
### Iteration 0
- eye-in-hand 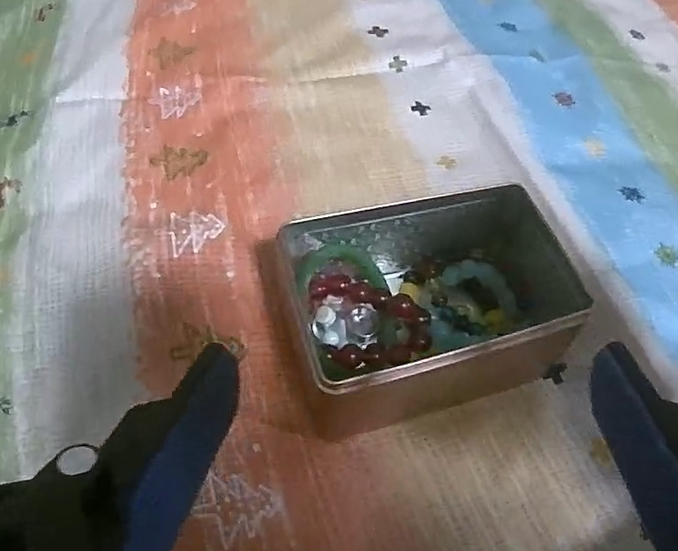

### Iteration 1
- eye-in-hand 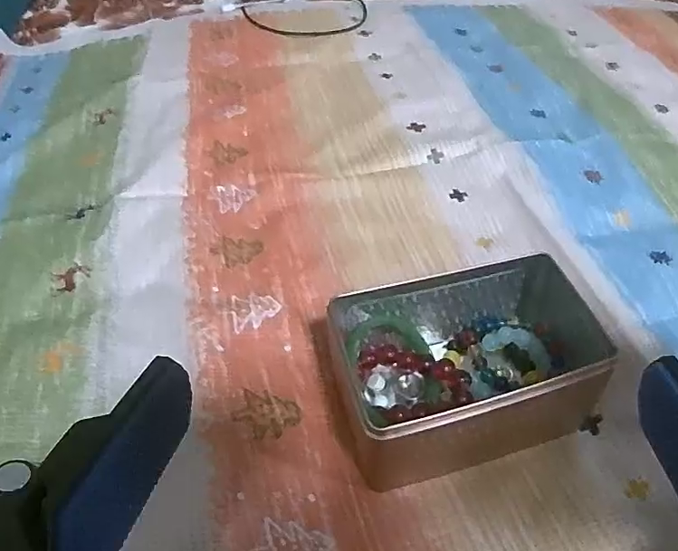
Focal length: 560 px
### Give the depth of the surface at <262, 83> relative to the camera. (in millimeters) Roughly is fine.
601 millimeters

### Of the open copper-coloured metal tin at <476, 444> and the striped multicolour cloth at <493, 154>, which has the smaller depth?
The open copper-coloured metal tin

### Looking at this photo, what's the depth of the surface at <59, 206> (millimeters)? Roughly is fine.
461 millimeters

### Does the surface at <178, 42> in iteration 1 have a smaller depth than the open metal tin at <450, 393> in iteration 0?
Nope

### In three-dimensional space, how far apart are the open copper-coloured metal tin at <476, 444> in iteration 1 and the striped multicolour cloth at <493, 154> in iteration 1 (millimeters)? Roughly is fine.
312 millimeters

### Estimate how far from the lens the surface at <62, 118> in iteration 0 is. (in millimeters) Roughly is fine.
381 millimeters

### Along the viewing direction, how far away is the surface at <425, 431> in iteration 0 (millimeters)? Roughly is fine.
282 millimeters

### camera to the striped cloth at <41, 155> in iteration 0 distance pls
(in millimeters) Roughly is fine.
360 millimeters

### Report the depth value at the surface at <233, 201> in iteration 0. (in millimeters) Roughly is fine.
353 millimeters

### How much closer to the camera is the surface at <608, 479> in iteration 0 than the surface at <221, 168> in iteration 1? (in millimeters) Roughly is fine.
234 millimeters

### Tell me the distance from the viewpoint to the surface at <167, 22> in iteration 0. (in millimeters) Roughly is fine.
460 millimeters

